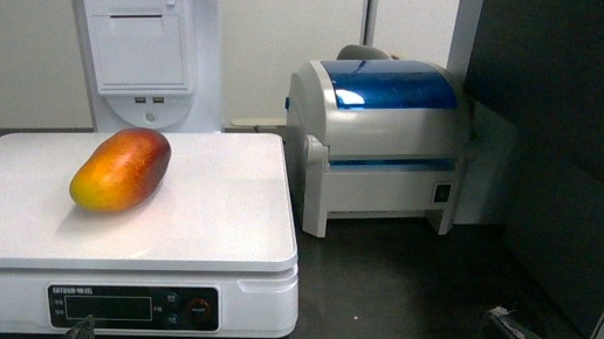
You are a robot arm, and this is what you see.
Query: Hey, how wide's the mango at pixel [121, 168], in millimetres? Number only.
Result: 60
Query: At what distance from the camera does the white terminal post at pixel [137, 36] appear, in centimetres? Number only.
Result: 57.0
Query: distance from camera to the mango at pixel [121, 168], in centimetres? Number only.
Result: 38.9
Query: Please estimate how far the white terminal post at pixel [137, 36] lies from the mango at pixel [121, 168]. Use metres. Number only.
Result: 0.259
